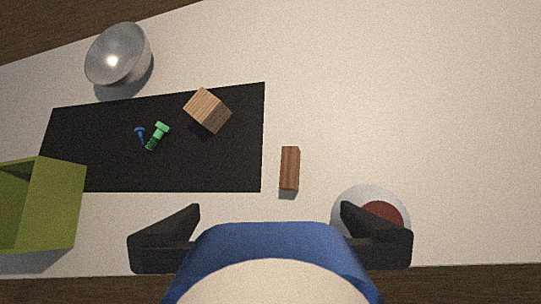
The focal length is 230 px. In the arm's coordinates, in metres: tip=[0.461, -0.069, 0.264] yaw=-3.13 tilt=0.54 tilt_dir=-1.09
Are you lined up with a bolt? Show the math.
Bolt: at (157, 135)
Spot straight below the gripper: (304, 215)
Gap right in the image ≈ -0.270 m
Gap up in the image ≈ 0.153 m
Image right, in the arm's axes = (cos(yaw), sin(yaw)) = (cos(-3.13), sin(-3.13)) = (-1.000, -0.012)
Image up, in the arm's axes = (-sin(yaw), cos(yaw)) = (0.012, -1.000)
Move = gap right × image right + gap up × image up = -0.270 × (-1.000, -0.012) + 0.153 × (0.012, -1.000) = (0.272, -0.150) m
Goal = tip + move = (0.461, -0.069) + (0.272, -0.150) = (0.733, -0.219) m
Length of the move = √(0.272² + (-0.150)²) = 0.311 m
Lined up (within 0.02 m)? 0.311 ≥ 0.02, so no
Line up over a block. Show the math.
Block: at (290, 168)
Spot straight below the gripper: (304, 215)
Gap right in the image ≈ -0.012 m
Gap up in the image ≈ 0.067 m
Image right, in the arm's axes = (cos(yaw), sin(yaw)) = (cos(-3.13), sin(-3.13)) = (-1.000, -0.012)
Image up, in the arm's axes = (-sin(yaw), cos(yaw)) = (0.012, -1.000)
Move = gap right × image right + gap up × image up = -0.012 × (-1.000, -0.012) + 0.067 × (0.012, -1.000) = (0.013, -0.067) m
Goal = tip + move = (0.461, -0.069) + (0.013, -0.067) = (0.474, -0.136) m
Length of the move = √(0.013² + (-0.067)²) = 0.068 m
Already lined up (within 0.02 m)? 0.068 ≥ 0.02, so no
